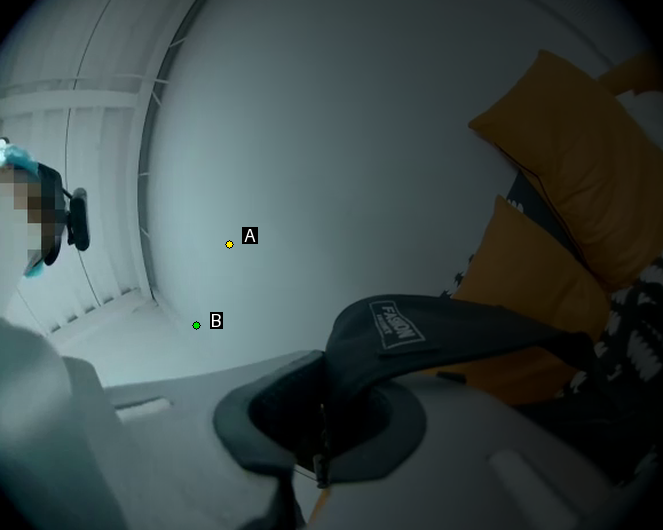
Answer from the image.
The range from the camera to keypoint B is 127cm.
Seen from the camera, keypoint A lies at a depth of 76cm.
